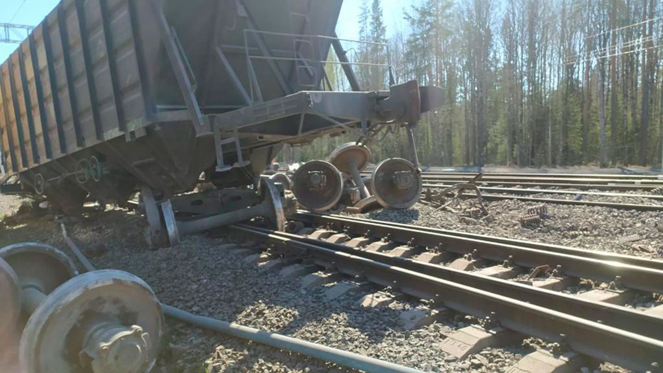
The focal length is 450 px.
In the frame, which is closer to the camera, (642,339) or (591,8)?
(642,339)

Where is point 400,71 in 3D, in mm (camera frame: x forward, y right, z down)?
(40906, 6283, -10424)

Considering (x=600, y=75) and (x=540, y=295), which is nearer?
(x=540, y=295)

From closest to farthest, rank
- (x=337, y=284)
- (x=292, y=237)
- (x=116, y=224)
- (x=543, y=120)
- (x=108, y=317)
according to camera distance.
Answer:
1. (x=108, y=317)
2. (x=337, y=284)
3. (x=292, y=237)
4. (x=116, y=224)
5. (x=543, y=120)

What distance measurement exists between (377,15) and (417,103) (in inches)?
1741

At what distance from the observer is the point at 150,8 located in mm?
5500

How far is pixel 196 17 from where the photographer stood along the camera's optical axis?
593cm

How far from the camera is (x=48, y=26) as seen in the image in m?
7.58

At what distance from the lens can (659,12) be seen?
29438 millimetres

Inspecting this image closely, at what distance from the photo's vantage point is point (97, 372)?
7.60 feet

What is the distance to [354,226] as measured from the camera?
6.71 m

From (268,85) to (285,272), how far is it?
3.38 m

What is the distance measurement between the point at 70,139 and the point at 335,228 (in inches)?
189

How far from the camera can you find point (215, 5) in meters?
6.00

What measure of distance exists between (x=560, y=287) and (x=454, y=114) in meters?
39.5

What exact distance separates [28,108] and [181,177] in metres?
4.73

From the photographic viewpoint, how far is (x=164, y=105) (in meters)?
5.96

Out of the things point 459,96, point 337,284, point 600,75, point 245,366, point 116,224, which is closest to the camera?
point 245,366

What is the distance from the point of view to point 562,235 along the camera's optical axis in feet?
21.1

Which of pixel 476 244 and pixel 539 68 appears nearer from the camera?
pixel 476 244

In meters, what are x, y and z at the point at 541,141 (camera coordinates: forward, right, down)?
(33.56, 15.62, -3.34)

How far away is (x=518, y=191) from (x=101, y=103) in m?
8.77

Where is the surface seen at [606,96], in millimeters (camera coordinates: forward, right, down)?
(33469, 20466, -6719)
